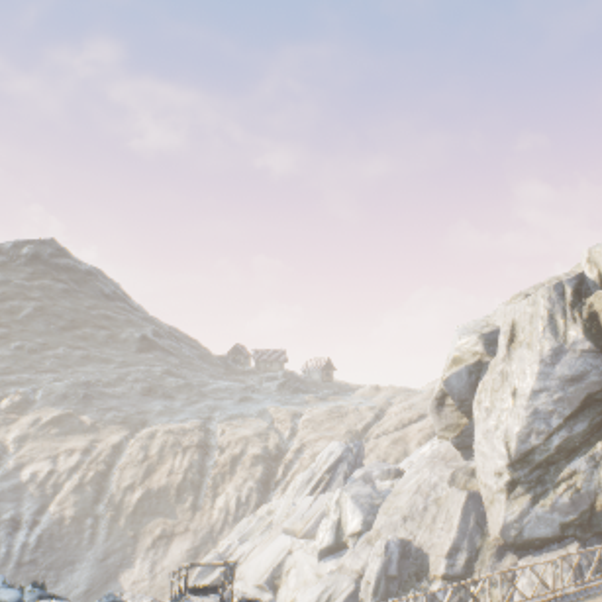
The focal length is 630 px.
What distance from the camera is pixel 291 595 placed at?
42900 mm

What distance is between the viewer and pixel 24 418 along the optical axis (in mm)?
78931

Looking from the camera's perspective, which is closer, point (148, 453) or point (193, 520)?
point (193, 520)

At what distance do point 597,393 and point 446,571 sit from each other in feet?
43.6

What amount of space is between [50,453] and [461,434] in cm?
4663

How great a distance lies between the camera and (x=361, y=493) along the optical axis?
150 ft

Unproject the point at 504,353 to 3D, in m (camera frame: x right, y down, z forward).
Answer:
(12.65, 3.21, 37.33)

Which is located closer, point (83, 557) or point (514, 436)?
point (514, 436)

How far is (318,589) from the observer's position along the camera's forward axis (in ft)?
132

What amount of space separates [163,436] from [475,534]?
44828mm

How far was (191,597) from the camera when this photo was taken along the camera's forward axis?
68.1 feet

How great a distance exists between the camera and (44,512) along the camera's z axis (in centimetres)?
5948

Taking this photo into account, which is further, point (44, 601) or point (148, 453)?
point (148, 453)

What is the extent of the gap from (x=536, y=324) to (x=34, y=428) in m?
61.6

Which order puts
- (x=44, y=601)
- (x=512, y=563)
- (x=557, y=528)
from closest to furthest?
(x=44, y=601)
(x=557, y=528)
(x=512, y=563)

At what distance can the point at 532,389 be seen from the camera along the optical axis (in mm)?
32900

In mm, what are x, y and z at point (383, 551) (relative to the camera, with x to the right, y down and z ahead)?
(5196, 14975, 37954)

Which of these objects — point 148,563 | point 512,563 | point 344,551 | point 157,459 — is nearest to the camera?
point 512,563

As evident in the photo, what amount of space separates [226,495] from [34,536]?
636 inches

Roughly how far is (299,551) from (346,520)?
15.2ft

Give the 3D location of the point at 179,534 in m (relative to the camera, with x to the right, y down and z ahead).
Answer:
(-10.13, 20.28, 57.32)

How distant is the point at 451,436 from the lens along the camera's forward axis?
44.9 m

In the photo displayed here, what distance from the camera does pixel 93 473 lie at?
65827 mm
